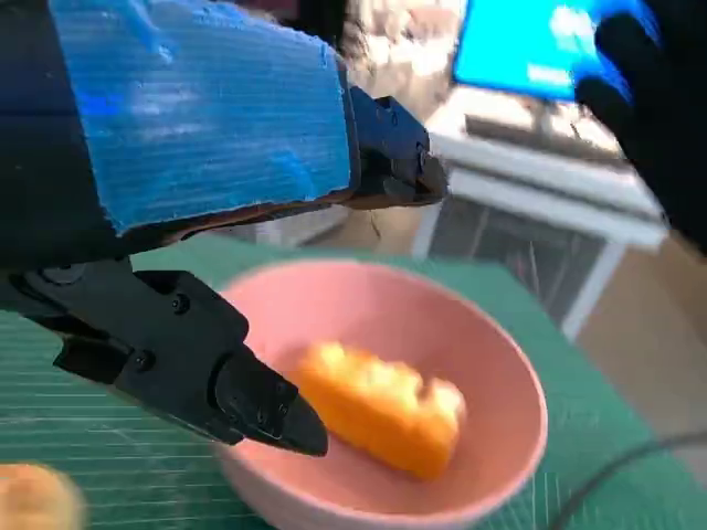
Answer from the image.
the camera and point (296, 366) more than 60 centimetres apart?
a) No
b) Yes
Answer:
a) No
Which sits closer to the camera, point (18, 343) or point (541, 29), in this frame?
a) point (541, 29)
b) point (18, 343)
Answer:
b) point (18, 343)
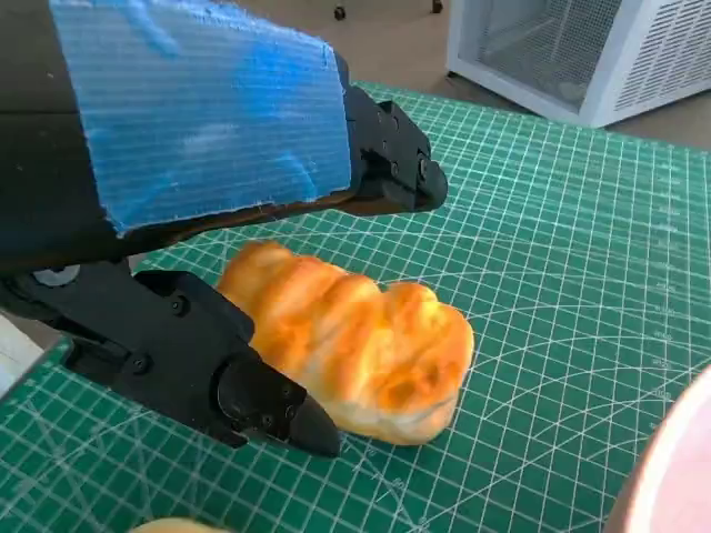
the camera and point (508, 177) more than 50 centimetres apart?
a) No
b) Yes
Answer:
a) No
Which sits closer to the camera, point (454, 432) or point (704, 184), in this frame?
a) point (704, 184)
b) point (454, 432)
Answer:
b) point (454, 432)
